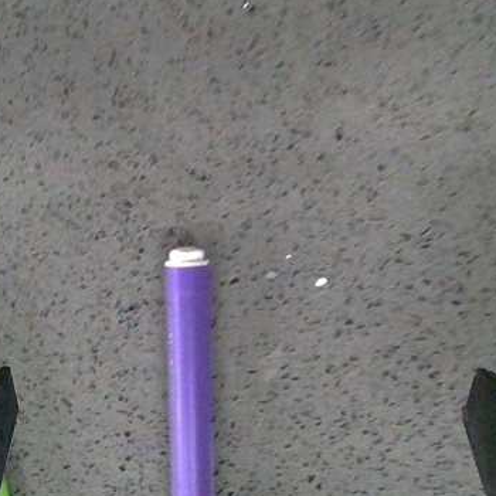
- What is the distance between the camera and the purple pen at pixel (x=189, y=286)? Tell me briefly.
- It's roughly 19.4 cm from the lens.
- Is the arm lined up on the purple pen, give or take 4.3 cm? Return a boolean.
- True
